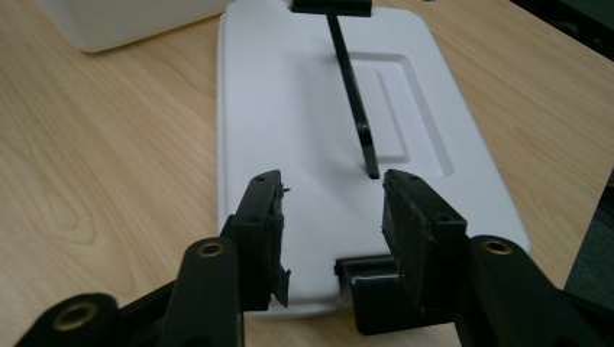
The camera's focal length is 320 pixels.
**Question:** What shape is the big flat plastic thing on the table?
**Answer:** It is a rectangle with rounded corners.

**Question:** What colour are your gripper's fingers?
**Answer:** Black

**Question:** Along the viewing direction, how far away is the point at [338, 250]? Give it in metres. A rough figure will do.
**Answer:** 0.16 metres

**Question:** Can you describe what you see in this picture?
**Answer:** My black gripper fingers are open above a white plastic lid with black clips, lying on a wooden table.

**Question:** Could you estimate how far the point at [371, 166] is from the camera? Give it in metres. A rough figure will do.
**Answer:** 0.18 metres

**Question:** Give the depth of the lid located at [290, 130] relative to the camera. Give it in metres. A rough figure will do.
**Answer:** 0.19 metres

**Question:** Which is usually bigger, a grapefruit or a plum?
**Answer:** A grapefruit

